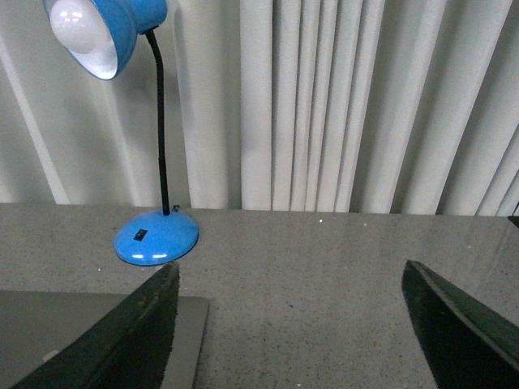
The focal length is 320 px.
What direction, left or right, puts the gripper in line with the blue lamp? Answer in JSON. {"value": "left"}
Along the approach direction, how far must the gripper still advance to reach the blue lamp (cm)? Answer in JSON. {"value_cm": 32.0}
